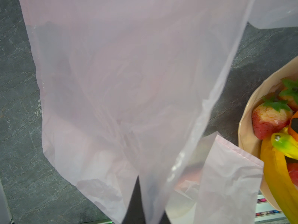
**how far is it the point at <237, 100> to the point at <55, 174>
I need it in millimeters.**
Around 447 millimeters, point to point.

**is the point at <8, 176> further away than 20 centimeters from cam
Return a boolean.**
true

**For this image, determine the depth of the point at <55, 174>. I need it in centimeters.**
Maybe 29.8 centimeters.

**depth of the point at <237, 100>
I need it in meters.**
It's roughly 0.271 meters from the lens.

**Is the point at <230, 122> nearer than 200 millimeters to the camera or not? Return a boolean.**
false

